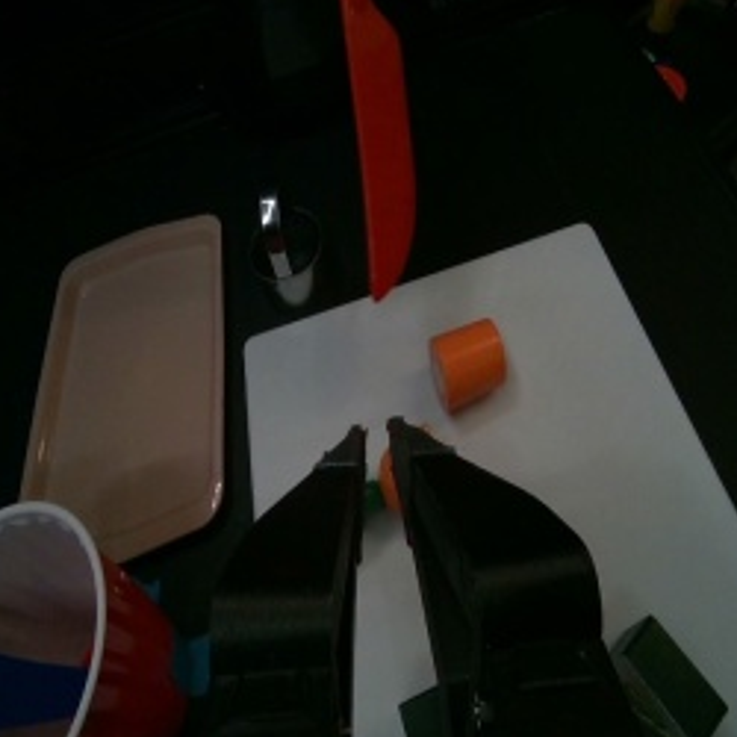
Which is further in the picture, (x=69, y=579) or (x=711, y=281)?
(x=711, y=281)

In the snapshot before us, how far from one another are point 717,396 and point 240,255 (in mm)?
352

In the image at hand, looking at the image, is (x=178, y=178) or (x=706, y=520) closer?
(x=706, y=520)

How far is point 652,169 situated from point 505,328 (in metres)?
0.168

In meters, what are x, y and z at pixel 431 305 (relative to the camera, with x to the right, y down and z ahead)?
(0.047, -0.035, 0.341)

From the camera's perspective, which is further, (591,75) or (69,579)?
(591,75)

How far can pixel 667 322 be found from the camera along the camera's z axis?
31.1cm

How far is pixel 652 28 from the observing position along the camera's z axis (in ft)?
2.315

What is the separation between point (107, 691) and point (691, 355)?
351 mm

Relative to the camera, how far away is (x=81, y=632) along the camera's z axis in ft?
0.807

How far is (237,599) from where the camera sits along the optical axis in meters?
0.071

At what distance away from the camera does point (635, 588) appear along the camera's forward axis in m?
0.249

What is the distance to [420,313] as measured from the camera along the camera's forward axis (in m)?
0.339

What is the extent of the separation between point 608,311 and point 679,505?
10.6 cm

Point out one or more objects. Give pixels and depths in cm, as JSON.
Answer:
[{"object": "tan tray", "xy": [125, 378], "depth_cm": 35.2}]

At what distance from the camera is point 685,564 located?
25.1cm

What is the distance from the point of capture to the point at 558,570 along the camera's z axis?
72 millimetres

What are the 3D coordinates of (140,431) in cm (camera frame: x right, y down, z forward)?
(-16.5, 3.4, 33.2)
